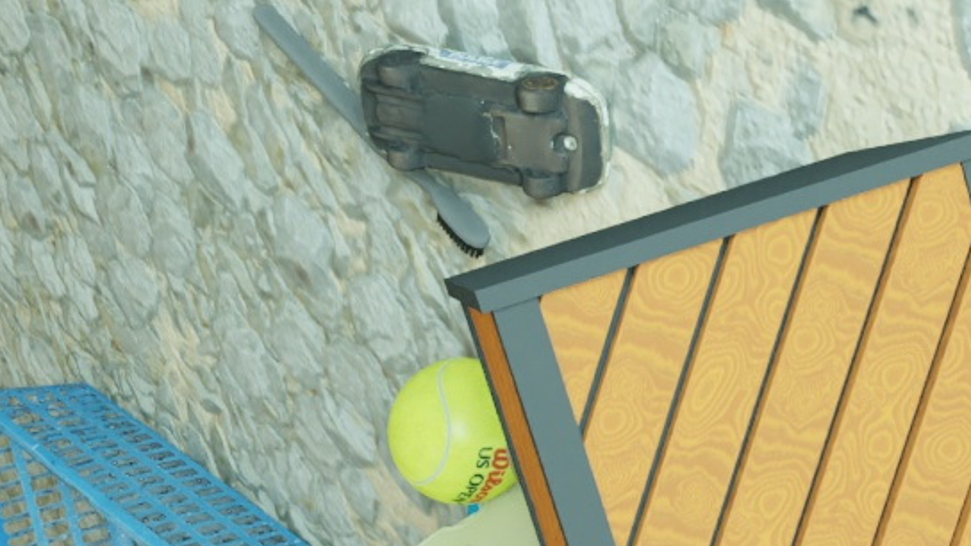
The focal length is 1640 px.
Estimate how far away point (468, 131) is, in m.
0.623
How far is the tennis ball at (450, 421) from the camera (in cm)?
72.9
